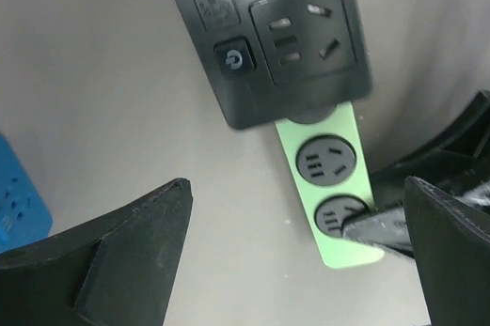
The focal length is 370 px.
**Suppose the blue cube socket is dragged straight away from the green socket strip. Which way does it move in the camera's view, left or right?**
left

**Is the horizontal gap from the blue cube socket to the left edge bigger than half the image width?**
no

